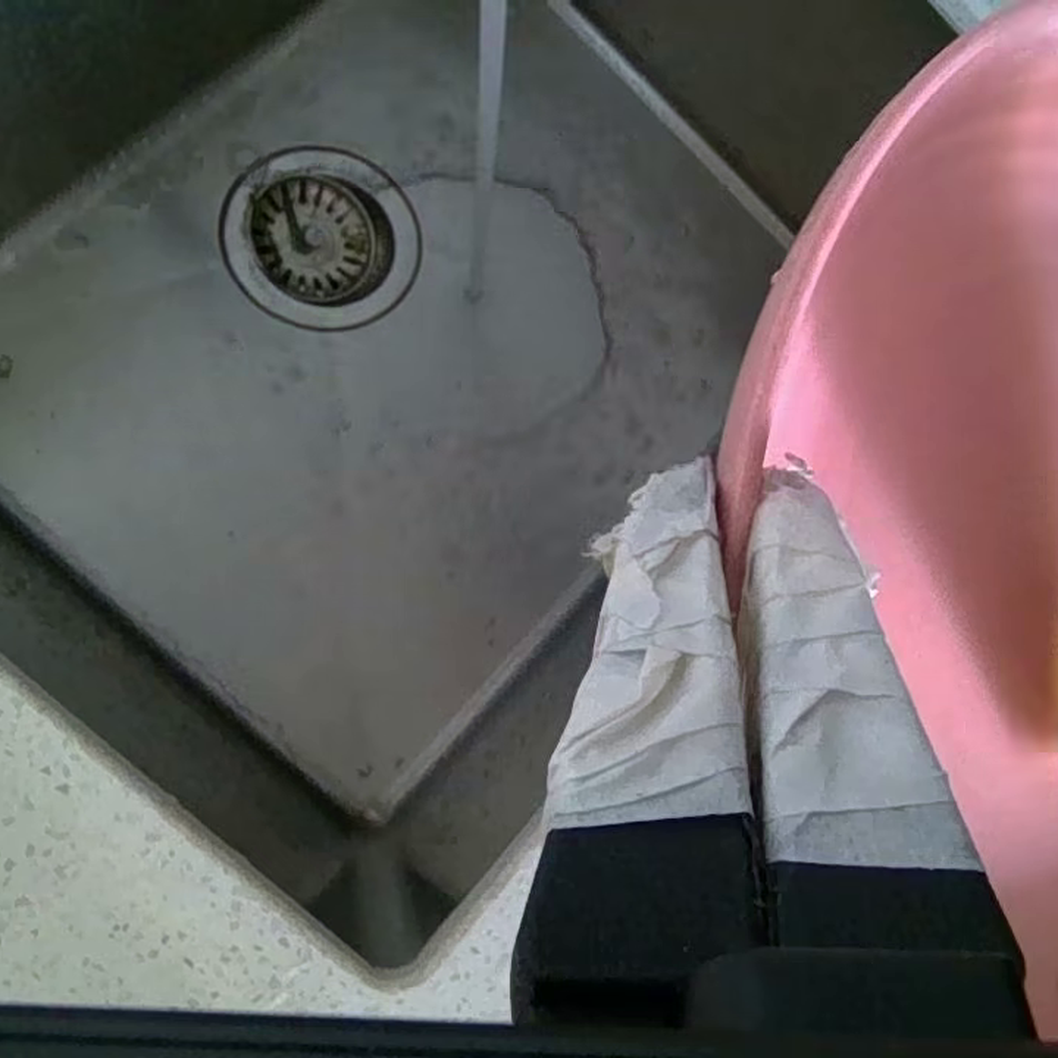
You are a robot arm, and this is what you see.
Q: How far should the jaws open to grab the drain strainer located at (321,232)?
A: 0.118 m.
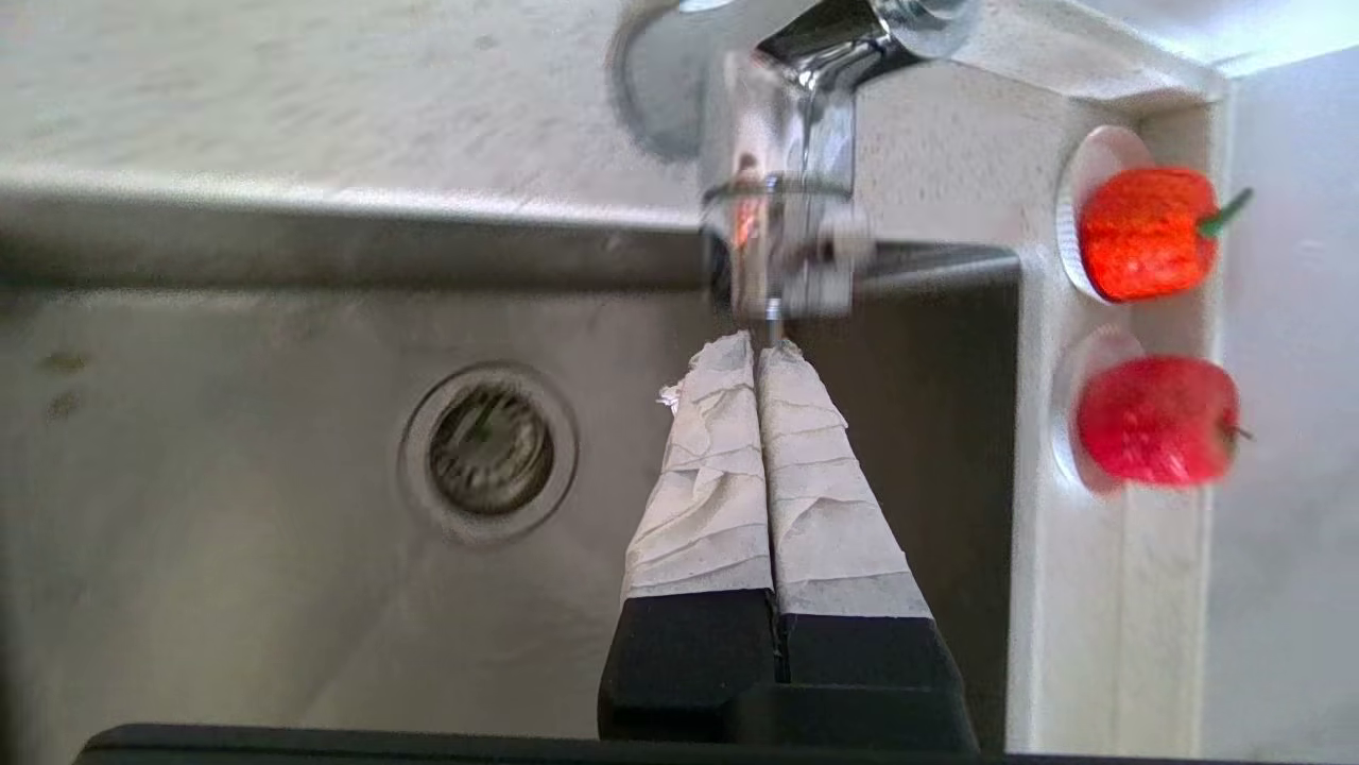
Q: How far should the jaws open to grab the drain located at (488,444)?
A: 0.113 m.
